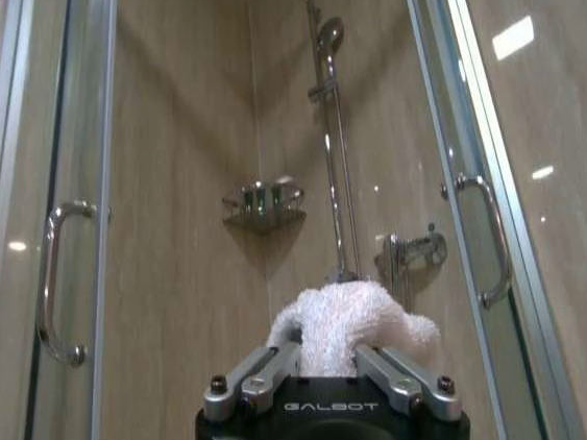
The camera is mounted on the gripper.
What's the z-distance of point <329, 170> from the camera? Roughly is fine. Answer: 111cm
For this image, is point <174, 194> less than 50cm away from the camera? Answer: no
How far from the camera would you say point <372, 97> is? Roughly is fine. Answer: 108cm
Measure the straight-line distance from point <546, 259> to point <192, 35>. Roughly is fine. Answer: 122cm
Report the depth value at point <285, 7>. Roughly is fine. Answer: 141cm
Point <546, 259> nearer to the lens than point <192, 35>? Answer: yes
How far back from the lens is point <20, 56>? Roughly is fine. Answer: 78cm
Taking depth into account, what's the distance between point <174, 194> and point <20, 56>? Roughly is fine. Answer: 41cm
